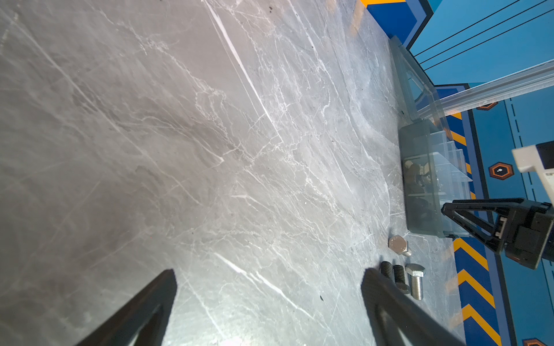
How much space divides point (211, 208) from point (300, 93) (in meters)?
0.158

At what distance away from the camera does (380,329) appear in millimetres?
86

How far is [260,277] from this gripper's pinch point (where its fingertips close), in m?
0.076

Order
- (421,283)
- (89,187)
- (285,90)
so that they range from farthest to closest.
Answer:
(421,283) > (285,90) > (89,187)

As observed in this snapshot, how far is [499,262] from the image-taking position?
0.505 meters

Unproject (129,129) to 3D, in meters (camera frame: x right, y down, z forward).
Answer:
(-0.088, -0.024, 0.122)

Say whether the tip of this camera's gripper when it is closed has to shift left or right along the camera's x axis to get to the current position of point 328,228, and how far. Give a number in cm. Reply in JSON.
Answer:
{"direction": "right", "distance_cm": 6.8}

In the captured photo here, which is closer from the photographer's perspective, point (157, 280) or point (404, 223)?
point (157, 280)

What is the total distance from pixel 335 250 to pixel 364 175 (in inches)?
4.80

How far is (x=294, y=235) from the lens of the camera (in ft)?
0.626

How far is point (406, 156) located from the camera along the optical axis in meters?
0.370

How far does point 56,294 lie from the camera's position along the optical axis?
9.5 centimetres

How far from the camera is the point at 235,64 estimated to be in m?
0.178

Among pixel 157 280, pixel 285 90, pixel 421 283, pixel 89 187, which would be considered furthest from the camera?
pixel 421 283

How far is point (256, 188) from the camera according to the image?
0.565ft

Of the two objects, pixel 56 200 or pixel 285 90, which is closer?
pixel 56 200

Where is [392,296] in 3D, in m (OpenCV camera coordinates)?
(0.049, 0.048, 0.078)

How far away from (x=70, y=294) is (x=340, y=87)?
0.324 meters

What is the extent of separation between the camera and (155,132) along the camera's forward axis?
131 millimetres

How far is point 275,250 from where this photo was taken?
176 millimetres

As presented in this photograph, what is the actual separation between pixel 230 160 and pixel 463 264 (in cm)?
75.3

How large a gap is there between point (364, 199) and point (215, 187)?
222 mm

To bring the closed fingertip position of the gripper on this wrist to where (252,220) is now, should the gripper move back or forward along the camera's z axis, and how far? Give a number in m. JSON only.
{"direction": "forward", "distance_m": 0.071}

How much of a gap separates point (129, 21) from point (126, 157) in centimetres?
8.7

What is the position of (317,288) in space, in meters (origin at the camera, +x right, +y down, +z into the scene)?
(0.049, 0.114, 0.199)

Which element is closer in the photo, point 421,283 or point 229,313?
point 229,313

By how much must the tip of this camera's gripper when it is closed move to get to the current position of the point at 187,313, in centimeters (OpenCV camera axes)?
(-5.3, 3.8, 3.3)
